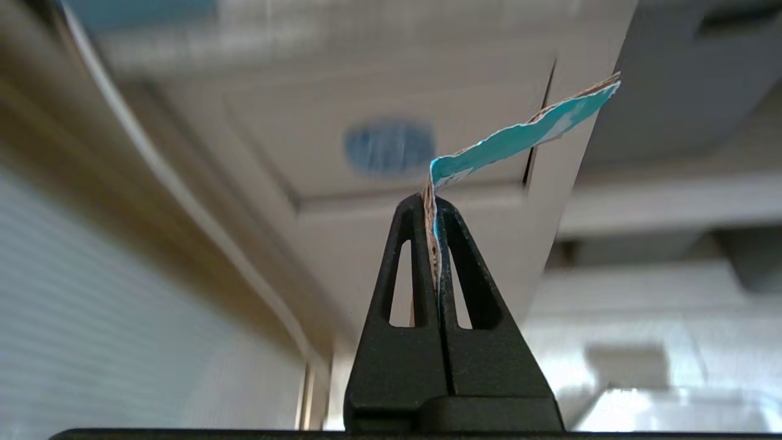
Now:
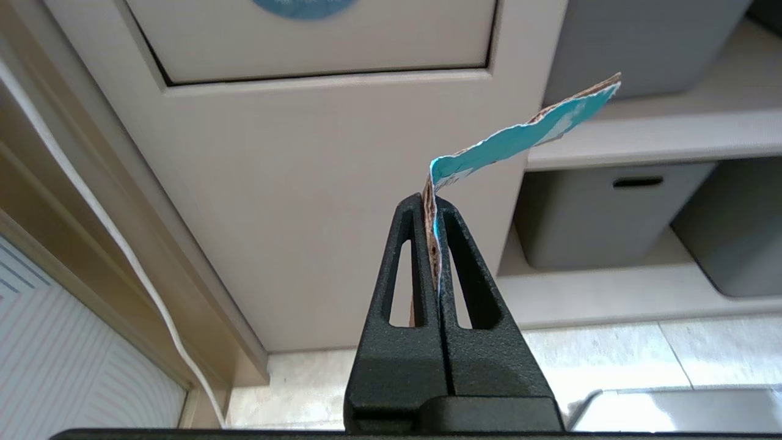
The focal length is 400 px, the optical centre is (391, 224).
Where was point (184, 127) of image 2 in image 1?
[310, 225]
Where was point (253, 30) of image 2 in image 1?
[358, 176]
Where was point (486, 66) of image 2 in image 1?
[524, 181]
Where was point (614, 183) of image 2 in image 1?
hidden
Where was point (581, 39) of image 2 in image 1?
[608, 129]
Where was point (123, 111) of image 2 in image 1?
[272, 220]
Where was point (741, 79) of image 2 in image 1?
[770, 129]
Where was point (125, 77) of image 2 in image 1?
[276, 206]
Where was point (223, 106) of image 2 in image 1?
[337, 214]
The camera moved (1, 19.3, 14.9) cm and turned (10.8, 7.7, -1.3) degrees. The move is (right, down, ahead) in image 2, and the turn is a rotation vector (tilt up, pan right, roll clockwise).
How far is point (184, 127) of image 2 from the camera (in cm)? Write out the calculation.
Match in image 1: (310, 225)
Lens distortion: small
With the camera's turn undone = (310, 225) rotated by (-10.8, -7.7, 1.3) degrees = (249, 300)
Shift in y = 300 - 127 = 173 px
Pixels from centre = 300 - 224 = 76 px
Depth = (focal length · move down - pixels from centre · move ahead) / shift = (400 · 19.3 - 76 · 14.9) / 173 = (7720 - 1132.4) / 173 = 6587.6 / 173 = 38.1 cm
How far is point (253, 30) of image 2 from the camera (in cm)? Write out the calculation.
Match in image 1: (358, 176)
Lens distortion: small
With the camera's turn undone = (358, 176) rotated by (-10.8, -7.7, 1.3) degrees = (303, 250)
Shift in y = 250 - 30 = 220 px
Pixels from centre = 250 - 224 = 26 px
Depth = (focal length · move down - pixels from centre · move ahead) / shift = (400 · 19.3 - 26 · 14.9) / 220 = (7720 - 387.4) / 220 = 7332.6 / 220 = 33.3 cm
